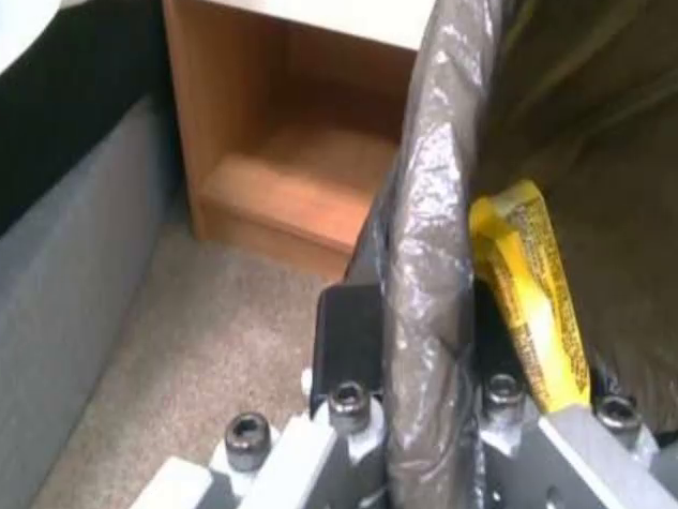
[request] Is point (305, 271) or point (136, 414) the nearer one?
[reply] Point (136, 414)
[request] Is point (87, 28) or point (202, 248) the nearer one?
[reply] Point (87, 28)
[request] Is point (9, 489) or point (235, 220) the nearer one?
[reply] Point (9, 489)
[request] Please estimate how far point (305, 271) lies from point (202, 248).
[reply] About 6.1 inches
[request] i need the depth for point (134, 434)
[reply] About 23.4 inches
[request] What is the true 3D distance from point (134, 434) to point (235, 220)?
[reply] About 10.0 inches
